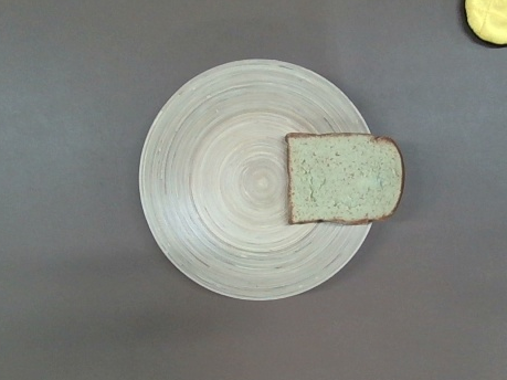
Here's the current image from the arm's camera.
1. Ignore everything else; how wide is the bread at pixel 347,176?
13.9 centimetres
